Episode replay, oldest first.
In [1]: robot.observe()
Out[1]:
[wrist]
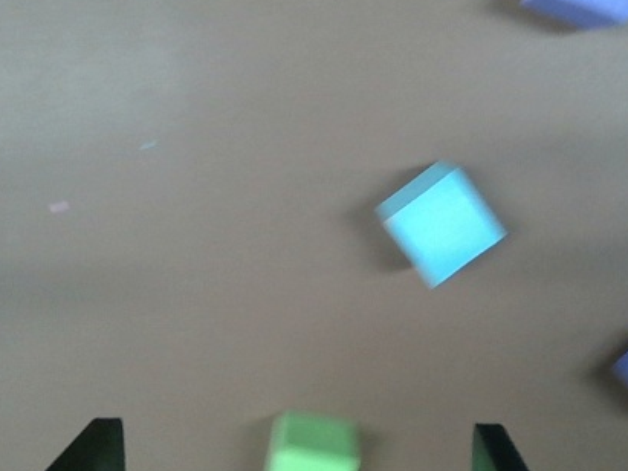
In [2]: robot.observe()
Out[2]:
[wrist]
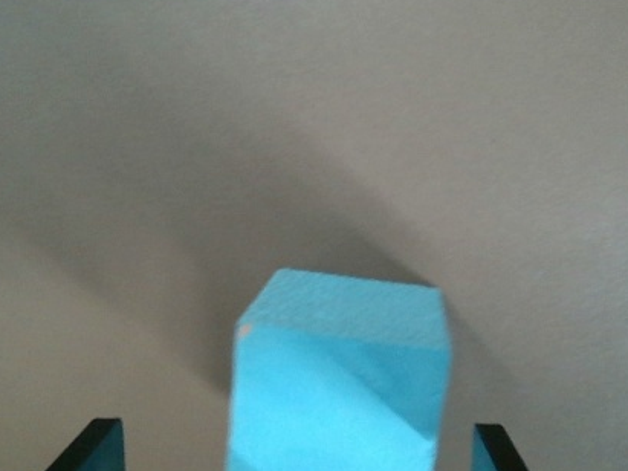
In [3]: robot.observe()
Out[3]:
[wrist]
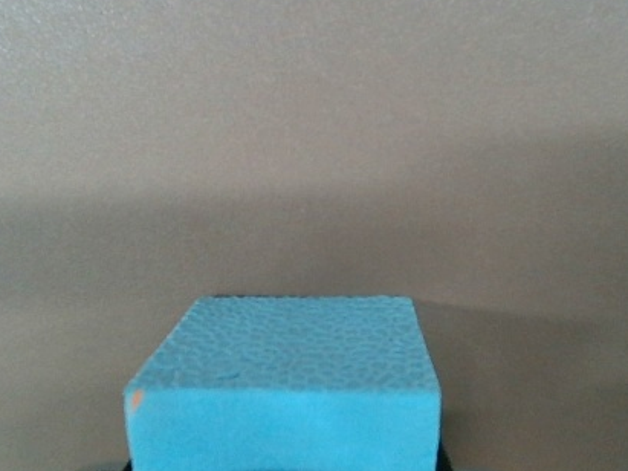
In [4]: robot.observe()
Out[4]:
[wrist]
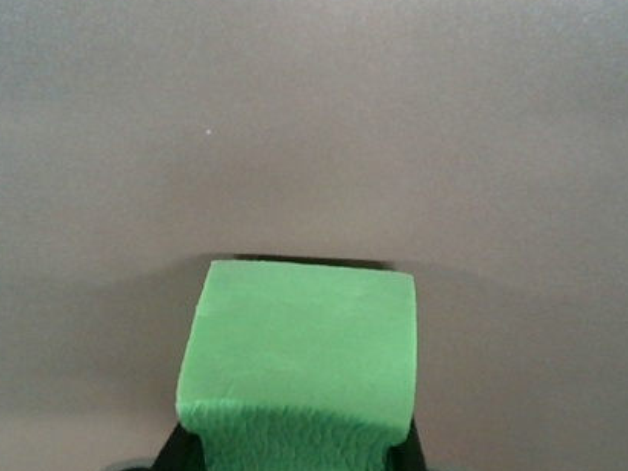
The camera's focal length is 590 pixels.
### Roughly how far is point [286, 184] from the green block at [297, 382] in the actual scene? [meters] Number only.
0.063

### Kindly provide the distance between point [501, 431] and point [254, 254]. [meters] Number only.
0.111

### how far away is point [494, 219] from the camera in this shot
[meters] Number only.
0.176

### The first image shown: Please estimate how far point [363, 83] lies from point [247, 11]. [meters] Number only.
0.100

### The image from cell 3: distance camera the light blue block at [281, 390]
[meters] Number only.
0.106

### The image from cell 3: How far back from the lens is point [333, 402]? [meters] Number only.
0.106

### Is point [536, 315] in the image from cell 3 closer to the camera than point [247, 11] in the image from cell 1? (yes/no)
yes

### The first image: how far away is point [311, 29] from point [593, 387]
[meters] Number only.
0.378

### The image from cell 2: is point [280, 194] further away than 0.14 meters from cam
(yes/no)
yes

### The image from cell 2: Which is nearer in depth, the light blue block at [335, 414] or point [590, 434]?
light blue block at [335, 414]

